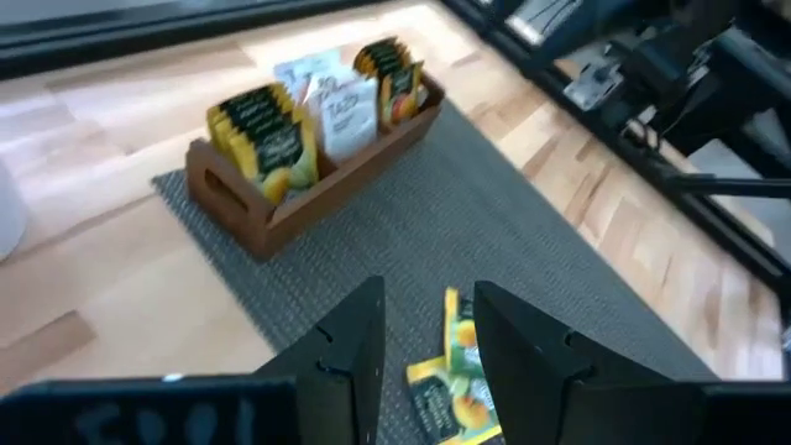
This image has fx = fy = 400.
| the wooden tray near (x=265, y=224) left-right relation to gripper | left |
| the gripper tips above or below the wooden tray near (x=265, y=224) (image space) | below |
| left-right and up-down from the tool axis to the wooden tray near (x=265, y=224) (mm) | left 99 and down 33 |
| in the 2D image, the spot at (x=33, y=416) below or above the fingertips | below |
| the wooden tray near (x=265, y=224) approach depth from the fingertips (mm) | 150 |
